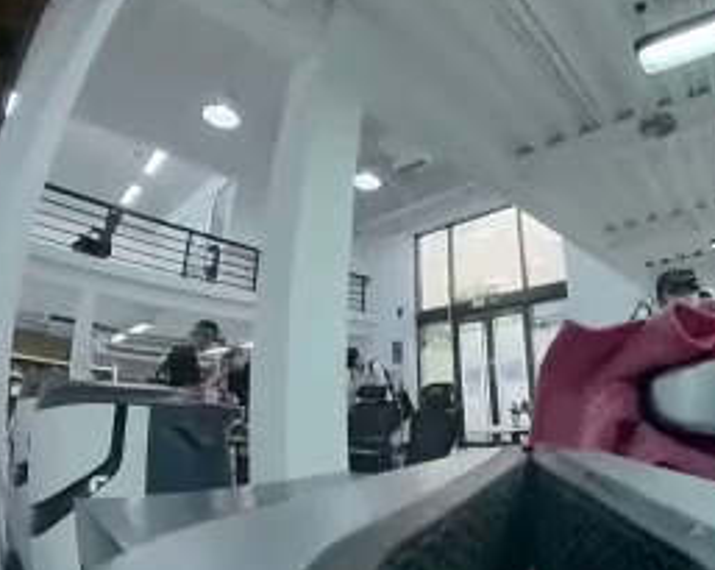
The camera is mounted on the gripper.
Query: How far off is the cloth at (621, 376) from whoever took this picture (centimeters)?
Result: That's 12.2 cm.
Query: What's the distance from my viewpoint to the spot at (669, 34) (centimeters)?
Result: 112.0 cm from the camera.
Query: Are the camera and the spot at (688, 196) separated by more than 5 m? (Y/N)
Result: N
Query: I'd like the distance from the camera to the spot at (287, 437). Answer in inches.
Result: Somewhere near 49.2 in.
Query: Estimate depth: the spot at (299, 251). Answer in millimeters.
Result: Close to 1393 mm.
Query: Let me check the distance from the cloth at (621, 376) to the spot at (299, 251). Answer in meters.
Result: Best guess: 1.307 m.
